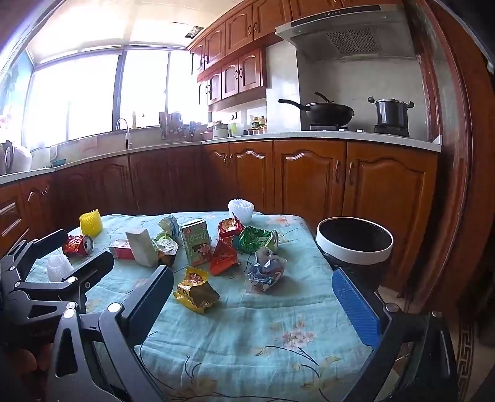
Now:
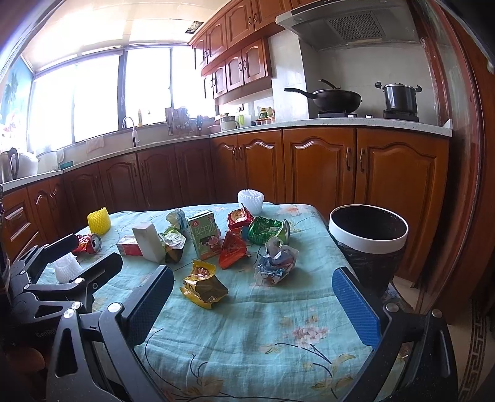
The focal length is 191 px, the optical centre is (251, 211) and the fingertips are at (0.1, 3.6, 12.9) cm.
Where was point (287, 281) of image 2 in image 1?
[276, 289]
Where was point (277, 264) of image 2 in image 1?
[266, 272]
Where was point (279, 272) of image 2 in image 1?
[268, 280]
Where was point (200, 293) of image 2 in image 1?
[194, 298]
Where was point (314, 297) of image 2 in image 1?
[302, 303]
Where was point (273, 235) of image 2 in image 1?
[263, 245]
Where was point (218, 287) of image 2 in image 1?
[210, 293]
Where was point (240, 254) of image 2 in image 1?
[230, 262]
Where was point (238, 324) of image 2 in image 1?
[231, 328]
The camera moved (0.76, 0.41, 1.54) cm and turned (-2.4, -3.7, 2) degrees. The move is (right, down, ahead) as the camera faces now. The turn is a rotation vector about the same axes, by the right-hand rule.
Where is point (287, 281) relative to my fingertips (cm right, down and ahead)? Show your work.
In image 1: (276, 289)
Lens distortion: small
Corrected for the turn = (276, 289) rotated by (2.4, 3.7, -2) degrees = (291, 279)
Parallax in x = 291 - 287 = 4 px, too small to triangulate
Depth by eye: about 27.1 cm
Right of the camera: about 5.4 cm
Down from the camera: about 10.6 cm
Offset = (right, down, depth) - fingertips = (5.4, 10.6, 27.1) - (0.1, 3.6, 12.9) = (5.3, 7.0, 14.2) cm
Between the fingers? no
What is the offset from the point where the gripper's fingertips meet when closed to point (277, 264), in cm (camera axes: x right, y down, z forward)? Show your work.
In image 1: (266, 272)
Lens distortion: small
Corrected for the turn = (266, 272) rotated by (2.4, 3.7, -2) degrees = (280, 263)
Parallax in x = 280 - 277 = 3 px, too small to triangulate
Depth by eye: about 27.8 cm
Right of the camera: about 3.9 cm
Down from the camera: about 8.0 cm
Offset = (right, down, depth) - fingertips = (3.9, 8.0, 27.8) - (0.1, 3.6, 12.9) = (3.8, 4.4, 14.9) cm
Between the fingers? no
